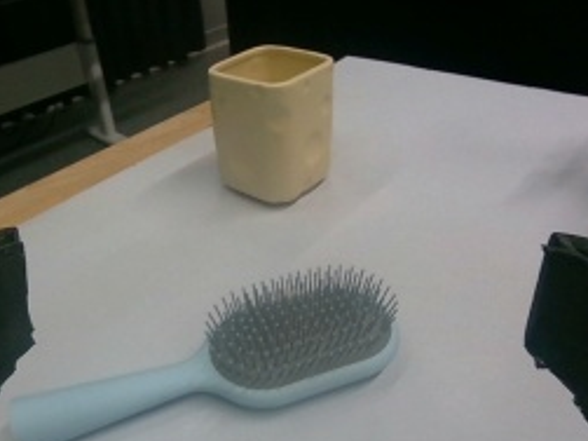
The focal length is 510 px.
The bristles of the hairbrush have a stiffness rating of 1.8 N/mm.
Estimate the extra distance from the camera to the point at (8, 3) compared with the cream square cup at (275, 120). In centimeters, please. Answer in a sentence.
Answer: The additional distance from the camera to the point at (8, 3), beyond the cream square cup at (275, 120), is 123.8 cm.
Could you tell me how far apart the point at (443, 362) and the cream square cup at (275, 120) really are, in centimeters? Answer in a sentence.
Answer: Going straight from the point at (443, 362) to the cream square cup at (275, 120) covers 20.7 cm.
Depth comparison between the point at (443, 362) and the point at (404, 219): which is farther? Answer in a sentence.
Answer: Of the point at (443, 362) and the point at (404, 219), the camera is farther from the point at (404, 219).
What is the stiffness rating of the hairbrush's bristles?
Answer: 1.8 N/mm
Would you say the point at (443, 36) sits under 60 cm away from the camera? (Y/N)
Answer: N.
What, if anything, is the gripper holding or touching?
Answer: The gripper is not holding or touching anything.
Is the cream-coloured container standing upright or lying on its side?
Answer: Standing upright
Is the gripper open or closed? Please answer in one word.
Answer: Open
